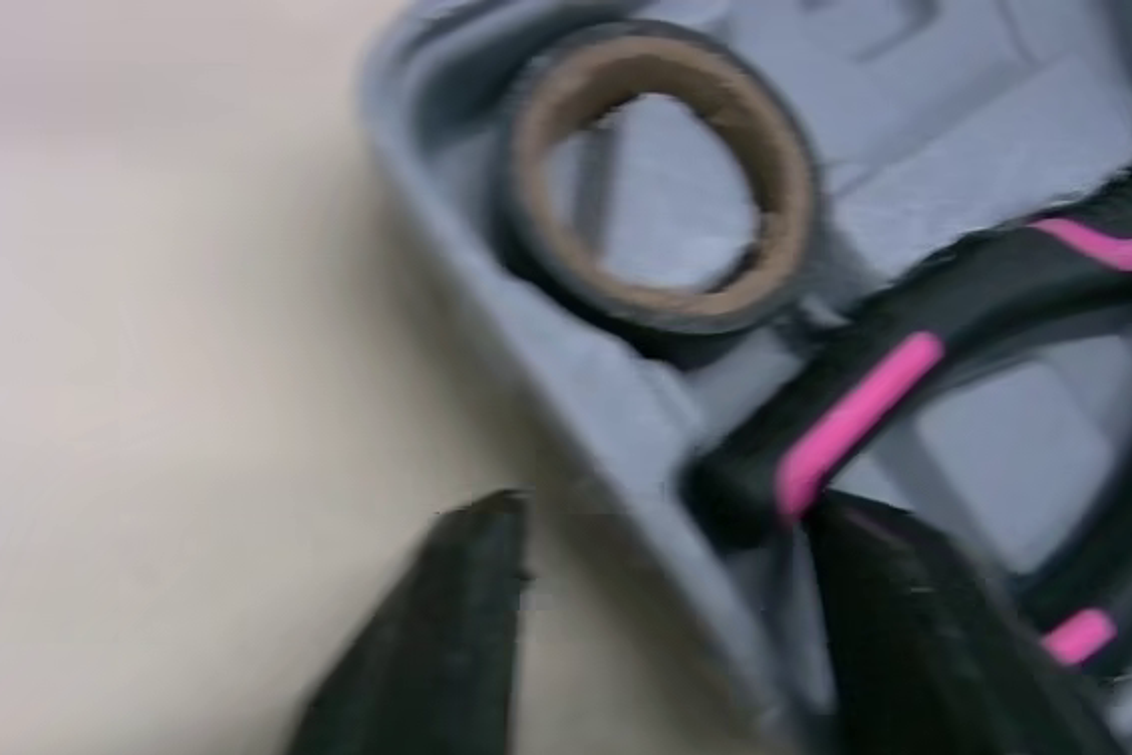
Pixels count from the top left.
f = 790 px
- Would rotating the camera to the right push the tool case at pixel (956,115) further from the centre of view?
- No
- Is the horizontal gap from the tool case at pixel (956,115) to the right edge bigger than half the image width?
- No
